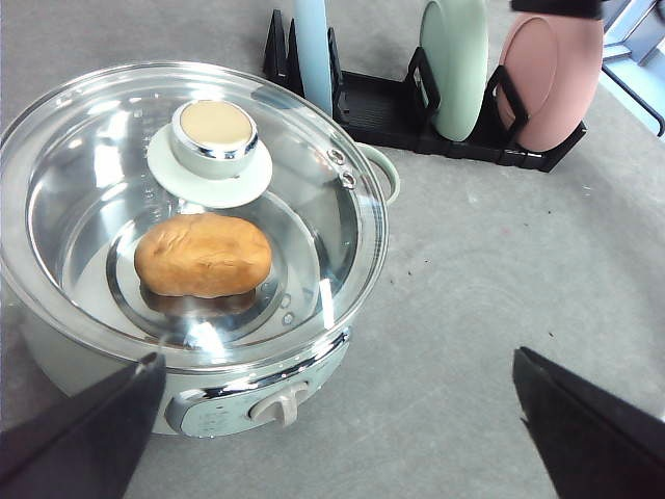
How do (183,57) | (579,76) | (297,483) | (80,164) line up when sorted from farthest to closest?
(183,57) → (579,76) → (297,483) → (80,164)

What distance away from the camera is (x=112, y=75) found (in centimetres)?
32.9

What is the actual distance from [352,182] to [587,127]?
609 millimetres

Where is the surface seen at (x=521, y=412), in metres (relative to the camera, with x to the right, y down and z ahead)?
(0.162, 0.152, 0.441)

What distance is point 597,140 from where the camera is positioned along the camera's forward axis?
0.768 m

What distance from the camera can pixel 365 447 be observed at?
0.381 m

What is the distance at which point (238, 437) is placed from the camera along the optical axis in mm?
359

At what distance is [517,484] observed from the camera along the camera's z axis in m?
0.402

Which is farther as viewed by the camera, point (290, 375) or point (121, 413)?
point (290, 375)

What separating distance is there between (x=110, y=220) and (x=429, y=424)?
311 millimetres

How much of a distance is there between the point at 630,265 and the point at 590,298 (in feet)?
0.347

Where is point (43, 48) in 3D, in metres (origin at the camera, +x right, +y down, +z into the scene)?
(-0.331, -0.219, 0.516)

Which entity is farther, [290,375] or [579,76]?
[579,76]

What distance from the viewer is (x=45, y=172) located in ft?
0.975

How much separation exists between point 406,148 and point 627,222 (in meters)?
0.332

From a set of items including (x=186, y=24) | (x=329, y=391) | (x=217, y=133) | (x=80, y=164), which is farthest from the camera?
(x=186, y=24)

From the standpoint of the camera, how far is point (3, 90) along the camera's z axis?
1.538 feet

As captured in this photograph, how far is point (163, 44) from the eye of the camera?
1.903 ft

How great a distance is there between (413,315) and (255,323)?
0.545ft

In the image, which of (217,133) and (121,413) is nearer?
(121,413)

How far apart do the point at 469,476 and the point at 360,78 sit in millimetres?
489

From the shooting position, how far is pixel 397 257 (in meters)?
0.503

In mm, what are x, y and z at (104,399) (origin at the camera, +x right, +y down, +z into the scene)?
(-43, 27, 85)
